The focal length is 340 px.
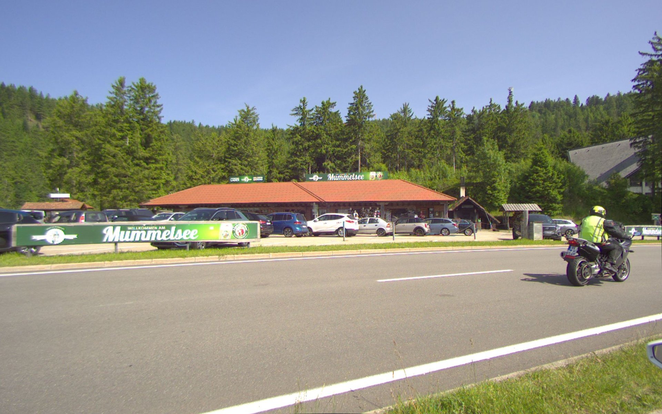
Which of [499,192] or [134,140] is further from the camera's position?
[134,140]

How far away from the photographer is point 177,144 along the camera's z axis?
7498 cm

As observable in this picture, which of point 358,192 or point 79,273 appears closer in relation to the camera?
point 79,273

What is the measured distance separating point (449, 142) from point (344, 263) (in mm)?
73615

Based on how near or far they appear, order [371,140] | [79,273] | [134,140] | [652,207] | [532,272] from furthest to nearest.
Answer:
[371,140]
[134,140]
[652,207]
[532,272]
[79,273]

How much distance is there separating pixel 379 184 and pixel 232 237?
3380 cm

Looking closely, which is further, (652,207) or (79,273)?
(652,207)

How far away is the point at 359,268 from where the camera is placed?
825cm

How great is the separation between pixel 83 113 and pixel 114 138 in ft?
27.3

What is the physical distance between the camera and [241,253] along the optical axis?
956cm

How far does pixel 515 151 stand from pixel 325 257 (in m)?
77.5

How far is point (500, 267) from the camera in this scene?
29.0 ft

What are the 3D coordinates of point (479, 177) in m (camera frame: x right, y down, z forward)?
(22.18, -4.74, 51.60)

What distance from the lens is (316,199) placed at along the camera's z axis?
39297 mm

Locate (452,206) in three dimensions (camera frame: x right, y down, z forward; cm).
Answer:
(1385, -36, 3945)

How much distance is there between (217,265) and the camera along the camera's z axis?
830cm

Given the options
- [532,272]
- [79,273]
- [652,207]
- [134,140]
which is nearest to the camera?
[79,273]

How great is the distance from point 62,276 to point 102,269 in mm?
729

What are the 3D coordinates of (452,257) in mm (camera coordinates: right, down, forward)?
(3632, 1397, 10394)

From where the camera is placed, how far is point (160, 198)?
4617cm

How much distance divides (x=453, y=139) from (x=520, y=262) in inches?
2768

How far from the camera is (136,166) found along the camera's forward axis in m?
45.3

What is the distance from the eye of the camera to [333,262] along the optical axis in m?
9.02
